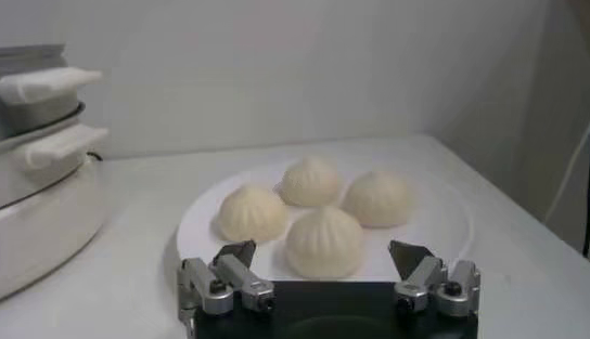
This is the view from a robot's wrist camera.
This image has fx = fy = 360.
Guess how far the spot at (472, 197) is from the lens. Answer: approx. 47.4 centimetres
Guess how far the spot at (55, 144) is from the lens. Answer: approx. 33.3 centimetres
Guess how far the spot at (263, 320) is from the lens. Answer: approx. 14.0 centimetres
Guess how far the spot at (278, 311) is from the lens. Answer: approx. 14.5 centimetres
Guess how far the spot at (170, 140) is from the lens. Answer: approx. 68.7 centimetres
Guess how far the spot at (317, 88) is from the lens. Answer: approx. 63.8 centimetres
